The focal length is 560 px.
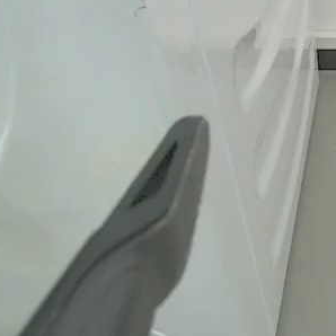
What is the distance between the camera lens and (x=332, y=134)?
2.473 ft

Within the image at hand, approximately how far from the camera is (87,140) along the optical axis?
1.060 feet

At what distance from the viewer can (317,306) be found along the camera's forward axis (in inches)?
23.13

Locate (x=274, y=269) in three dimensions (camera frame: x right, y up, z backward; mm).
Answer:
(102, -98, -541)

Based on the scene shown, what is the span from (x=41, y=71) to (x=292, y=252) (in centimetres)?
42.8

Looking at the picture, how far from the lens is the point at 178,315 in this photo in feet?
1.466

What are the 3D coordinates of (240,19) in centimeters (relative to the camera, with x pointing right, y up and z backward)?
(5.1, 10.8, -39.6)

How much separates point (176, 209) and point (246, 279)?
1.175ft

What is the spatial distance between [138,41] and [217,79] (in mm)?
97

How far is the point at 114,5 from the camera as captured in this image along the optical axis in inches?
9.89

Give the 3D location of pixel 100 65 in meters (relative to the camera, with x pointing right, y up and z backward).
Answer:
(-0.032, 0.050, -0.280)

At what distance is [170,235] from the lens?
0.090 meters

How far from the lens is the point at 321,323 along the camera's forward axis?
57.4 cm

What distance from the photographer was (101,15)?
10.12 inches

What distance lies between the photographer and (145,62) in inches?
10.62
